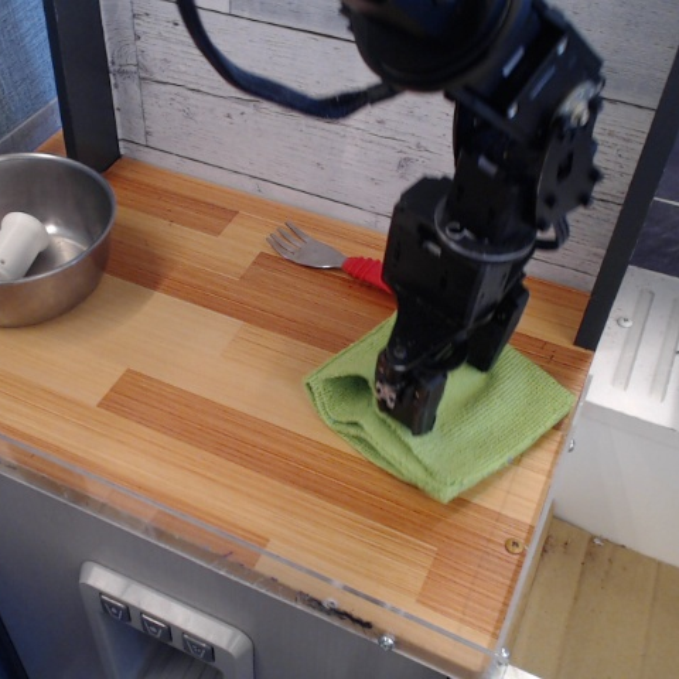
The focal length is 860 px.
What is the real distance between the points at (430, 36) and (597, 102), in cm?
9.3
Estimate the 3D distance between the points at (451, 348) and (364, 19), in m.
0.19
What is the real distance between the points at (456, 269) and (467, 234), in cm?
1.8
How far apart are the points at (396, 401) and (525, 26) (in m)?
0.17
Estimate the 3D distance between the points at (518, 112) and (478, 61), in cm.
2.7
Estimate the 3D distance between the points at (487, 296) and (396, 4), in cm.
17.8
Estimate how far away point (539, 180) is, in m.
0.29
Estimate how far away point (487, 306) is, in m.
0.37
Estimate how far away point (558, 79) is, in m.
0.27
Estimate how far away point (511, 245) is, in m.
0.33
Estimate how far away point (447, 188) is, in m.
0.35
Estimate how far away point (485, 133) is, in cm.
32.0
